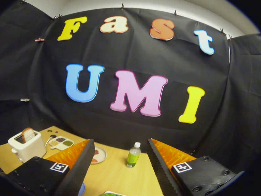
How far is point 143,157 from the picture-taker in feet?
2.110

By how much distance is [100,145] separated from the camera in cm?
72.6

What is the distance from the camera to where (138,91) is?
0.721m

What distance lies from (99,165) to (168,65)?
0.856 metres

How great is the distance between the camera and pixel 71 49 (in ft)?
2.475

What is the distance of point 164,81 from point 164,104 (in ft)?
0.575

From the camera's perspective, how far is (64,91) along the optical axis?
79.2 cm

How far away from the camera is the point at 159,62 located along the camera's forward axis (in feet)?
2.320

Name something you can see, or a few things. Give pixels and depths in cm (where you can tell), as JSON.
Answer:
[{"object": "wooden counter", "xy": [114, 176], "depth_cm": 42.4}, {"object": "small compartment tray", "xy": [61, 142], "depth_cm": 59.7}, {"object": "white toaster", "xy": [27, 146]}, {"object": "round plate", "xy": [100, 155], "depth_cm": 58.9}]

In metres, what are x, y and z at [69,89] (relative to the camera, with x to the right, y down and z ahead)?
(-0.488, -0.077, 0.779)

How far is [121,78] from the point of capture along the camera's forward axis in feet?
2.376

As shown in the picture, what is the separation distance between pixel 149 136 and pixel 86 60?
0.810 meters

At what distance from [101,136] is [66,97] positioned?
18.57 inches

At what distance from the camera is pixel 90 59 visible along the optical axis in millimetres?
745

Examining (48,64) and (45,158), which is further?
(48,64)

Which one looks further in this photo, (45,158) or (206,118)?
(206,118)

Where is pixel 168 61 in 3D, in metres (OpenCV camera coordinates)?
(0.272, -0.292, 0.702)

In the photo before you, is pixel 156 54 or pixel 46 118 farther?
pixel 46 118
